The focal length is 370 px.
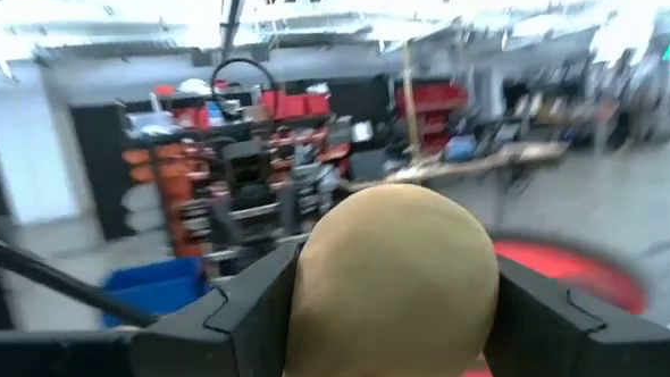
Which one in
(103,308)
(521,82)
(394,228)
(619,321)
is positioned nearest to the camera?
(619,321)

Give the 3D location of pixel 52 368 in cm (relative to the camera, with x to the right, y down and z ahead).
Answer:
(-2.7, 1.8, 3.5)

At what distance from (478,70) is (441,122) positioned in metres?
0.882

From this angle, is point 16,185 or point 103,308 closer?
point 103,308

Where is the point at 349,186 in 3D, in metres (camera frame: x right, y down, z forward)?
(0.090, -0.010, 2.282)

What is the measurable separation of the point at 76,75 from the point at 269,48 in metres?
2.345

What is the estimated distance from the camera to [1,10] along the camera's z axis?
3827 millimetres

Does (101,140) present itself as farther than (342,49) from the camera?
No

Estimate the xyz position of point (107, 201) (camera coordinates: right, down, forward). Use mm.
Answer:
(-2502, 145, 4045)

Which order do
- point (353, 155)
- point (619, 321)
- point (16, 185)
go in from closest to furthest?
point (619, 321) → point (353, 155) → point (16, 185)

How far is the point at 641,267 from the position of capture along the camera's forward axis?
7.629 ft

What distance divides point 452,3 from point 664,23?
261.0 cm

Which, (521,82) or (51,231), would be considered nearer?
(51,231)

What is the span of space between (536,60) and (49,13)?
19.415ft

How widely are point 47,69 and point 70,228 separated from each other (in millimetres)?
1927

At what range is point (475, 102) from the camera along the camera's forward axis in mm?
5212

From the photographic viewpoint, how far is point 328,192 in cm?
229.7

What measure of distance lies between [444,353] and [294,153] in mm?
2195

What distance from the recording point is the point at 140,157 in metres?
2.410

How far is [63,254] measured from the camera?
154.33 inches

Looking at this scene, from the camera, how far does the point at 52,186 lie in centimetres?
452.3

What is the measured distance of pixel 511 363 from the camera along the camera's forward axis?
7.7 centimetres

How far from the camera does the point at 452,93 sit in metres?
5.200
